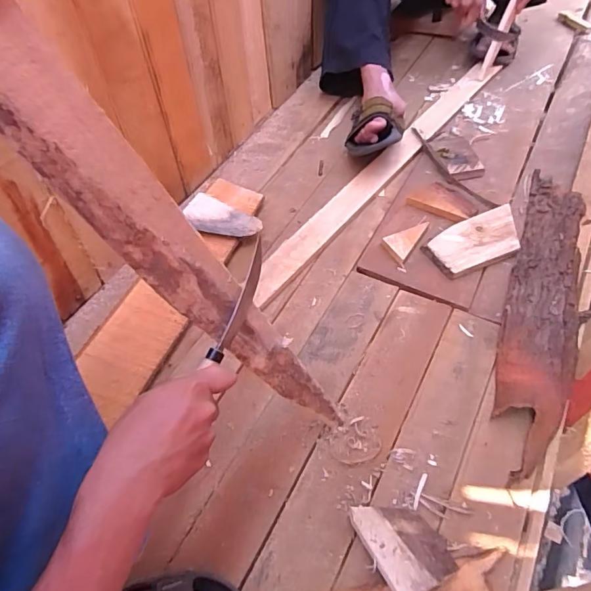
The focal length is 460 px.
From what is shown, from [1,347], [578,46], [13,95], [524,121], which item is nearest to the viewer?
[13,95]

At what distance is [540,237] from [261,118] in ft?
2.112

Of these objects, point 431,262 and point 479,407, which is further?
point 431,262

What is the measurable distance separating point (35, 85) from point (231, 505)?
50.5 cm

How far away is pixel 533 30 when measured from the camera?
4.161ft

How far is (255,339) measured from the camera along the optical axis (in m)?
0.483

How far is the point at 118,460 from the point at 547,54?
4.514 feet

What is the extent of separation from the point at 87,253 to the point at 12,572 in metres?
0.475

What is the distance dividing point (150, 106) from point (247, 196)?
234 millimetres

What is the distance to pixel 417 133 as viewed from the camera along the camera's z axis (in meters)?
0.984

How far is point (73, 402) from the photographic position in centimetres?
37.5

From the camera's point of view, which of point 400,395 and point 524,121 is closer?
point 400,395

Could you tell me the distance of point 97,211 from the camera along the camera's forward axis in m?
0.336

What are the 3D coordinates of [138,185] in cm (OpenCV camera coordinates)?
(-11.8, -8.2, 34.7)

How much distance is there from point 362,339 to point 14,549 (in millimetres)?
497

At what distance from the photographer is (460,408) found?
640 mm

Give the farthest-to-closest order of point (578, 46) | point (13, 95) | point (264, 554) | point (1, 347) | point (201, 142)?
point (578, 46), point (201, 142), point (264, 554), point (1, 347), point (13, 95)

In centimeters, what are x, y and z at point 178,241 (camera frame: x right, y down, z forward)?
(-9.7, -4.4, 38.4)

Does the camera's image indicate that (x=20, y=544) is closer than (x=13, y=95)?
No

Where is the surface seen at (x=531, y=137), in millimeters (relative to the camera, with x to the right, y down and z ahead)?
(510, -341, 1002)

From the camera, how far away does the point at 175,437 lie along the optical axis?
0.364m

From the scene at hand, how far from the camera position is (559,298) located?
0.693 m

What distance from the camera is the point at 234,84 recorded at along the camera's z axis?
941 mm
